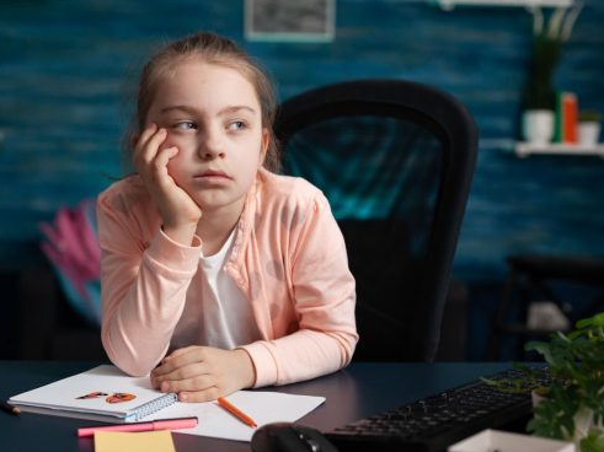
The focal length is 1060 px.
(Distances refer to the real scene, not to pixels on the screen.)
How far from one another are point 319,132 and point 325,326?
0.47 m

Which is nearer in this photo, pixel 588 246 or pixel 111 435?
pixel 111 435

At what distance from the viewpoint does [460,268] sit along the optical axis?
4394mm

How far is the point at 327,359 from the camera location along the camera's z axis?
1.31 metres

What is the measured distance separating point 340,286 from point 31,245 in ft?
9.67

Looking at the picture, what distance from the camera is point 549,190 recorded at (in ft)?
14.5

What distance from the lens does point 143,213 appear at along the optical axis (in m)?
1.46

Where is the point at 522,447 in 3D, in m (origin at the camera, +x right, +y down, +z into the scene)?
(0.18, 0.18, 0.87)

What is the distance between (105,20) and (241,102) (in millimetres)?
2937

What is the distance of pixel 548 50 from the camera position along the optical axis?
13.9 ft

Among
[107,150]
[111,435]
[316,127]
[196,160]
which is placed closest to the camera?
[111,435]

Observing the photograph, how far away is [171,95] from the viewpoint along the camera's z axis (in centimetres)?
135

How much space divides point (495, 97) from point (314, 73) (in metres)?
0.74

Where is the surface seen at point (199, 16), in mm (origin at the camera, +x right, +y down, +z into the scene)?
(-404, -831, 4197)

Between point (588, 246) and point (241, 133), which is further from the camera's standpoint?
point (588, 246)

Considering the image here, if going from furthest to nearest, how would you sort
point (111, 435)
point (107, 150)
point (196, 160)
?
point (107, 150) > point (196, 160) > point (111, 435)

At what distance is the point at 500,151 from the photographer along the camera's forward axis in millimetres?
4380

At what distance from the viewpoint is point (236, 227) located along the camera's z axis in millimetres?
1480

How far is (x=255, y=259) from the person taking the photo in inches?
57.6

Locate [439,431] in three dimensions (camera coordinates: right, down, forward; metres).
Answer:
(0.12, 0.18, 0.94)

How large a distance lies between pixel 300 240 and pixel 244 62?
0.26m

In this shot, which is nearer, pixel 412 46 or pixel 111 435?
pixel 111 435

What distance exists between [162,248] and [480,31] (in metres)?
3.23
